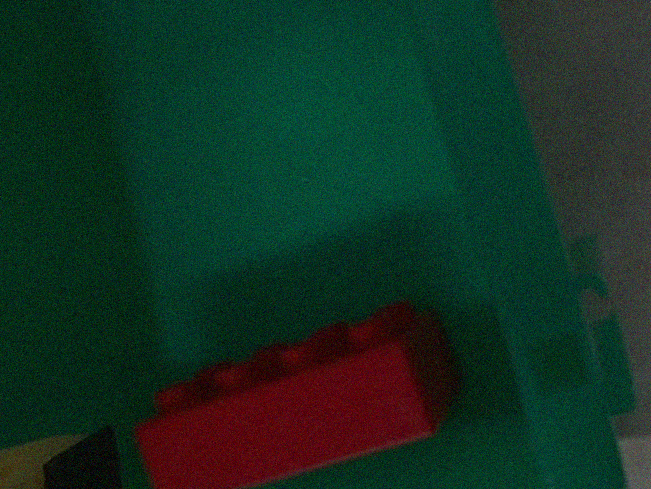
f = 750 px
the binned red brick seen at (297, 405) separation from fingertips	0.060 m
